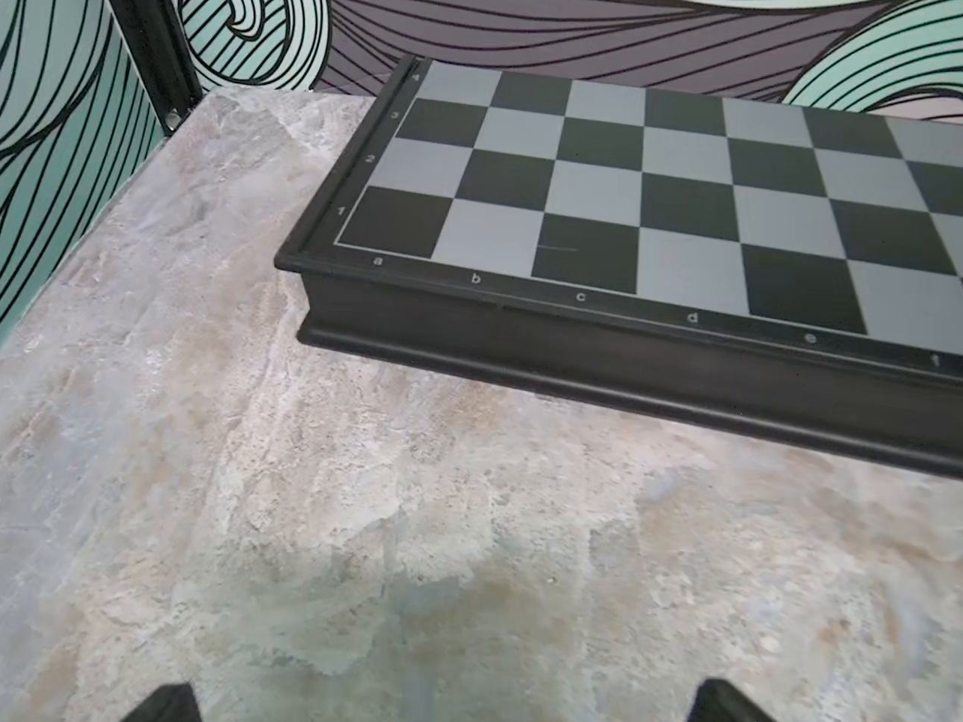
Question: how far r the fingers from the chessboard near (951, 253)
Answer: 25.3 cm

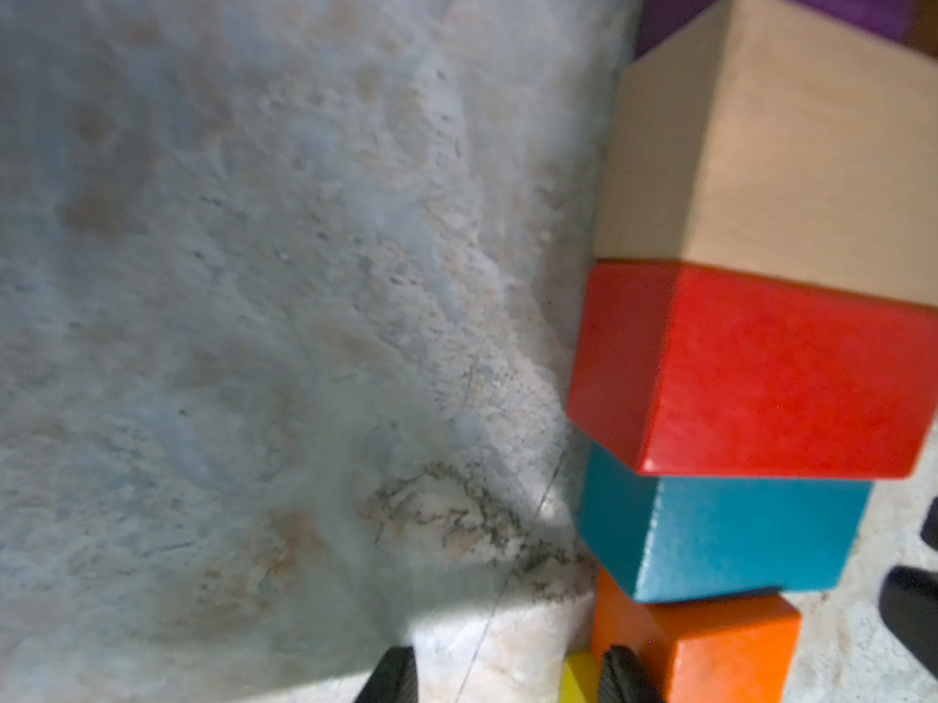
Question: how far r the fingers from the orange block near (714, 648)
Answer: 4.1 cm

